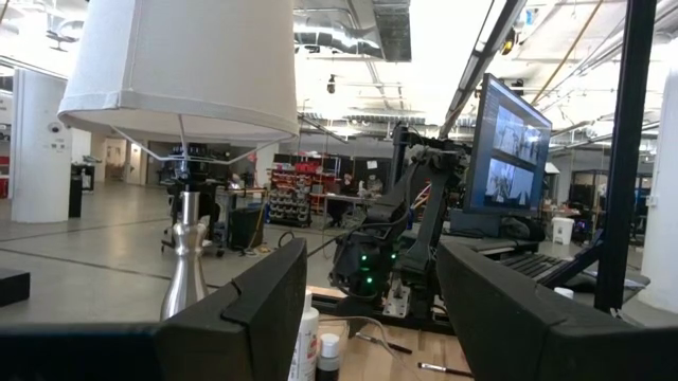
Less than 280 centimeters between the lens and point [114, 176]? No.
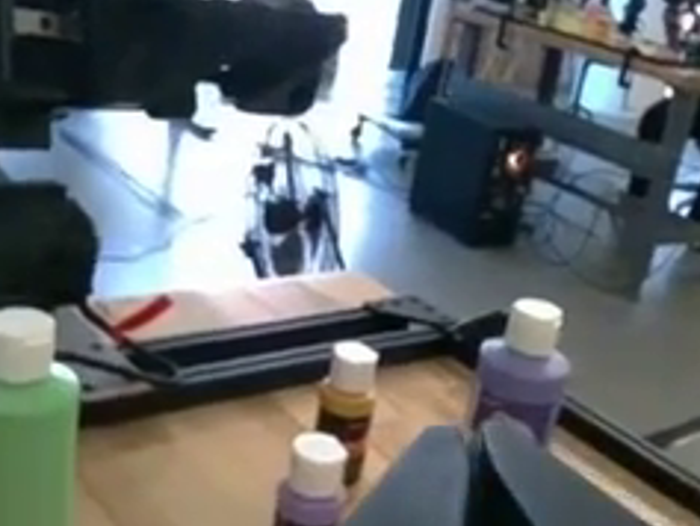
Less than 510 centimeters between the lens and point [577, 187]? Yes.
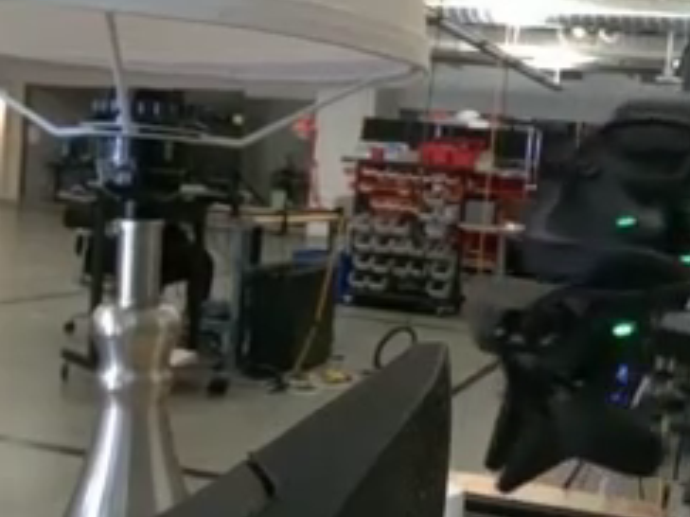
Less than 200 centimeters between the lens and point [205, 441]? No.
